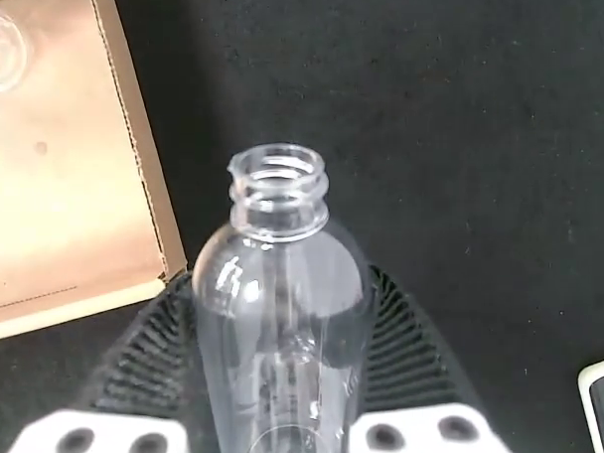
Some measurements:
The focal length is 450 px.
Query: How much greater is the camera distance to the spot at pixel (177, 223) than to the spot at pixel (452, 371) (centimetres)? Just the number.
Result: 12.9
Query: Are the camera and the spot at pixel (251, 84) separated by more than 11 centimetres?
Result: Yes.
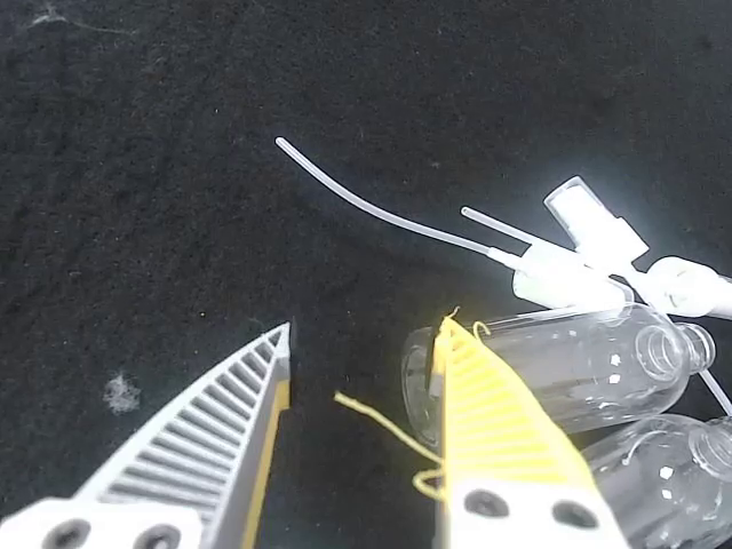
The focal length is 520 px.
Query: Are the camera and the thin white tube located at (374, 209) separated by more than 40 centimetres?
Result: No.
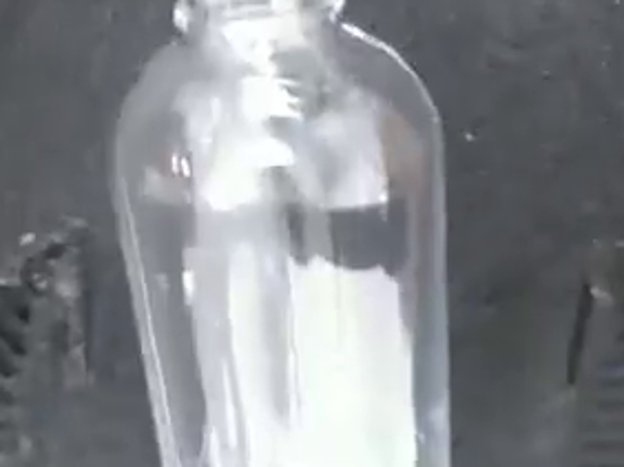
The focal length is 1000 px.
Query: Are the camera and the spot at pixel (100, 401) separated by more than 8 centimetres?
Result: Yes.
